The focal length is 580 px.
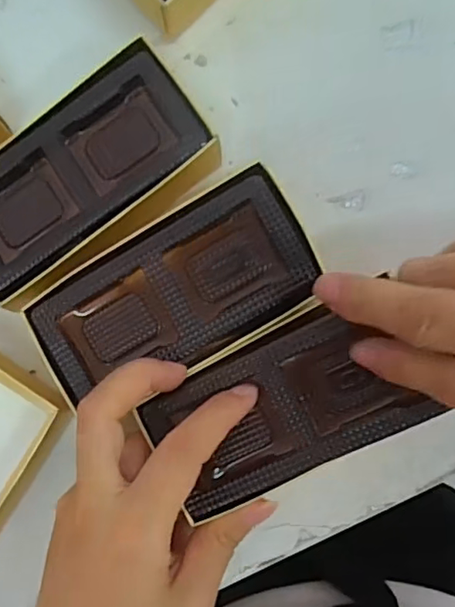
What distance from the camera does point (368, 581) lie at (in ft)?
1.131

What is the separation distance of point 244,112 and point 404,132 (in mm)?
70

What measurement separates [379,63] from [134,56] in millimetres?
107

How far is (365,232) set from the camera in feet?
0.875

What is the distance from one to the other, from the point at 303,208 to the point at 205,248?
5.5 centimetres

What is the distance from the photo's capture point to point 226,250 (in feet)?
0.793

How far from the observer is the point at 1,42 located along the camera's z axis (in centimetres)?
29.0

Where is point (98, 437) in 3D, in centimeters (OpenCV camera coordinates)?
(-4.7, 4.9, 20.1)

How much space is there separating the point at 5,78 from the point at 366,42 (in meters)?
0.166

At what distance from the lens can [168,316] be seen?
242 millimetres

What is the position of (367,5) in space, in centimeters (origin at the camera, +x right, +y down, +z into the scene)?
(5.9, -12.7, 28.2)

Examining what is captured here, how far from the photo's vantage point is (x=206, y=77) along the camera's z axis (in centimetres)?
28.1

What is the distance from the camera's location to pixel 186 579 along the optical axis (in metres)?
0.211

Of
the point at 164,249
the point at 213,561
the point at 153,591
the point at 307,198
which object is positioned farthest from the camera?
the point at 307,198

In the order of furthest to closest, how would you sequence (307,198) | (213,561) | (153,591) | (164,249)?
(307,198), (164,249), (213,561), (153,591)

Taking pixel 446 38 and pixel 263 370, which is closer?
pixel 263 370

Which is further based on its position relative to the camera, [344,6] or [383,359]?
[344,6]

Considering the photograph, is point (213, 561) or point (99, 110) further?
point (99, 110)

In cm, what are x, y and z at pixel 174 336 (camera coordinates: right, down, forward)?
(-2.2, 1.4, 24.2)

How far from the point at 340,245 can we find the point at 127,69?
0.116m

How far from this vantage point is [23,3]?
290 mm

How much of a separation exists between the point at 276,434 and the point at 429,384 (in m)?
0.062

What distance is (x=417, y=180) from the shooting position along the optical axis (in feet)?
0.880
